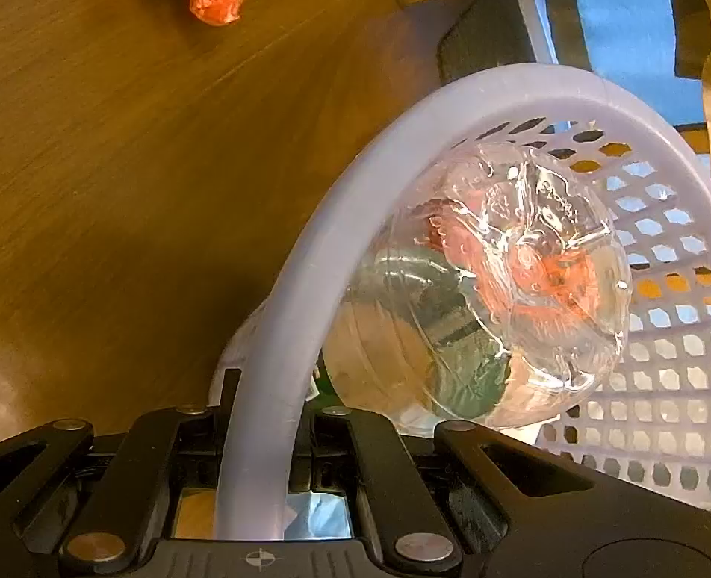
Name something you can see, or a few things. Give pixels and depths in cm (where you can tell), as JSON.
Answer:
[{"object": "clear plastic bottle", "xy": [493, 288]}, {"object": "lavender basket", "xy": [446, 116], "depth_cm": 12.6}]

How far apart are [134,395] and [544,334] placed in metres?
0.19

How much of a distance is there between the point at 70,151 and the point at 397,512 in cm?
21.7

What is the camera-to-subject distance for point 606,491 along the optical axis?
0.07 metres

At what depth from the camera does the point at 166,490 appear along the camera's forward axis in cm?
7.4

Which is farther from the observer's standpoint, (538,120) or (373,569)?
(538,120)

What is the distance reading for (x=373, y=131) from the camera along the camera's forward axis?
0.42 m

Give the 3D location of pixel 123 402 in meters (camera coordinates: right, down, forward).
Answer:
(-0.108, 0.055, 0.246)

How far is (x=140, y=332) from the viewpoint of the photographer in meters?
0.25

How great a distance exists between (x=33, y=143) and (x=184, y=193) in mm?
86

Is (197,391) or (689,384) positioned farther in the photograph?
(197,391)

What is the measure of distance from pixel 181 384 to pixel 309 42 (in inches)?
9.48

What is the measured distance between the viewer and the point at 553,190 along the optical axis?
18.1 centimetres

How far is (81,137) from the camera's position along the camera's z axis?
0.728 ft

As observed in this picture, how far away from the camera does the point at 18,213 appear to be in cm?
19.8

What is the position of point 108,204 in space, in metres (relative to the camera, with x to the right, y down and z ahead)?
(-0.112, -0.038, 0.236)

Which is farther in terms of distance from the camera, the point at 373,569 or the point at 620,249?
the point at 620,249

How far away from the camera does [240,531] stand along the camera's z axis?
9.5cm
